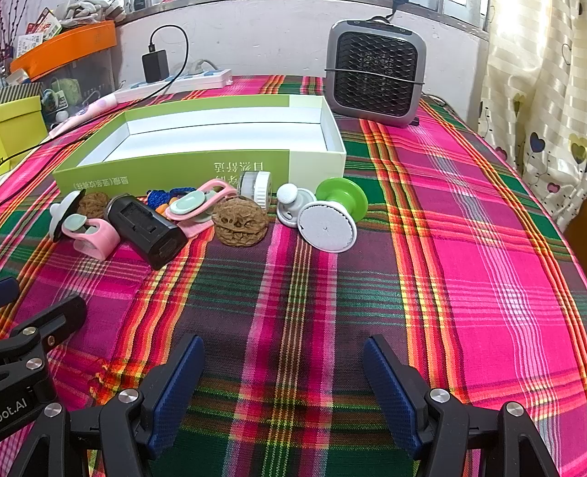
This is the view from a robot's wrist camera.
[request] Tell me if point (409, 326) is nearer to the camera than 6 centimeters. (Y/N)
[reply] N
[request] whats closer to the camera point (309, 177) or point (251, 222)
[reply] point (251, 222)
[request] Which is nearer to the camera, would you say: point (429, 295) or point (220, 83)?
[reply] point (429, 295)
